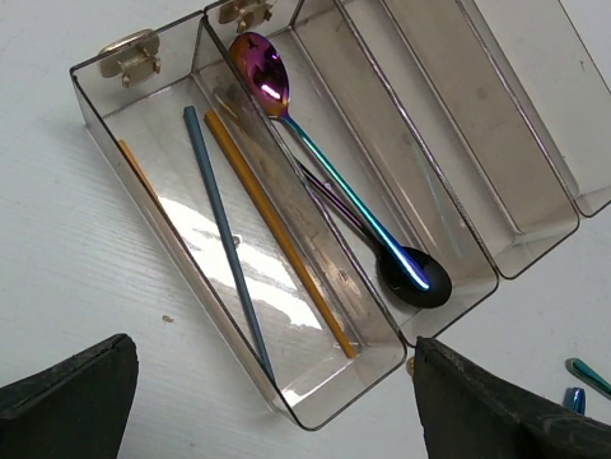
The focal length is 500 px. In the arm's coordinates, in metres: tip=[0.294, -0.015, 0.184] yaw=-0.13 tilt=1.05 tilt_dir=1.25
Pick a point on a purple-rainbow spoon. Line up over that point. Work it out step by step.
Purple-rainbow spoon: pixel (264, 77)
Going straight down, the gripper lands at: (197, 353)
Offset right in the picture: about 0.033 m
Offset up in the picture: about 0.176 m
Picture right, in the arm's axes = (cos(yaw), sin(yaw)) = (cos(-0.13), sin(-0.13)) = (0.992, -0.130)
Picture up, in the arm's axes = (-sin(yaw), cos(yaw)) = (0.130, 0.992)
Move = offset right * picture right + offset up * picture up = 0.033 * (0.992, -0.130) + 0.176 * (0.130, 0.992) = (0.056, 0.170) m
New position = tip + move = (0.294, -0.015) + (0.056, 0.170) = (0.350, 0.155) m
Distance to move = sqrt(0.056^2 + 0.170^2) = 0.179 m
Lined up to begin with (within 0.02 m)? 0.179 >= 0.02, so no
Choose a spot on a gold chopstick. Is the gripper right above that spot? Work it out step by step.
Gold chopstick: pixel (274, 228)
Going straight down, the gripper lands at: (197, 353)
Offset right in the picture: about 0.048 m
Offset up in the picture: about 0.082 m
Picture right, in the arm's axes = (cos(yaw), sin(yaw)) = (cos(-0.13), sin(-0.13)) = (0.992, -0.130)
Picture up, in the arm's axes = (-sin(yaw), cos(yaw)) = (0.130, 0.992)
Move = offset right * picture right + offset up * picture up = 0.048 * (0.992, -0.130) + 0.082 * (0.130, 0.992) = (0.058, 0.075) m
New position = tip + move = (0.294, -0.015) + (0.058, 0.075) = (0.352, 0.060) m
Distance to move = sqrt(0.058^2 + 0.075^2) = 0.095 m
Lined up (within 0.02 m)? 0.095 >= 0.02, so no
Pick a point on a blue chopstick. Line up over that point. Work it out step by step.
Blue chopstick: pixel (223, 223)
Going straight down, the gripper lands at: (197, 353)
Offset right in the picture: about 0.013 m
Offset up in the picture: about 0.082 m
Picture right, in the arm's axes = (cos(yaw), sin(yaw)) = (cos(-0.13), sin(-0.13)) = (0.992, -0.130)
Picture up, in the arm's axes = (-sin(yaw), cos(yaw)) = (0.130, 0.992)
Move = offset right * picture right + offset up * picture up = 0.013 * (0.992, -0.130) + 0.082 * (0.130, 0.992) = (0.024, 0.080) m
New position = tip + move = (0.294, -0.015) + (0.024, 0.080) = (0.318, 0.065) m
Distance to move = sqrt(0.024^2 + 0.080^2) = 0.084 m
Lined up to begin with (within 0.02 m)? 0.084 >= 0.02, so no
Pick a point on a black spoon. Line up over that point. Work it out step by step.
Black spoon: pixel (435, 287)
Going straight down, the gripper lands at: (197, 353)
Offset right in the picture: about 0.161 m
Offset up in the picture: about 0.046 m
Picture right, in the arm's axes = (cos(yaw), sin(yaw)) = (cos(-0.13), sin(-0.13)) = (0.992, -0.130)
Picture up, in the arm's axes = (-sin(yaw), cos(yaw)) = (0.130, 0.992)
Move = offset right * picture right + offset up * picture up = 0.161 * (0.992, -0.130) + 0.046 * (0.130, 0.992) = (0.166, 0.025) m
New position = tip + move = (0.294, -0.015) + (0.166, 0.025) = (0.460, 0.010) m
Distance to move = sqrt(0.166^2 + 0.025^2) = 0.168 m
Lined up to begin with (within 0.02 m)? 0.168 >= 0.02, so no
